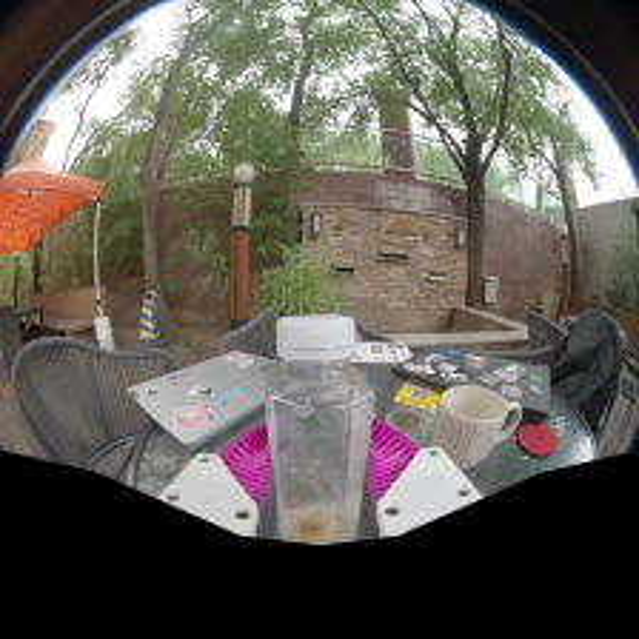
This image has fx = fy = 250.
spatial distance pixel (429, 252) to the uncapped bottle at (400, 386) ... No uncapped bottle in this image.
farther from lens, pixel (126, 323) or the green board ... Not in view.
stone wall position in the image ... (400, 252)
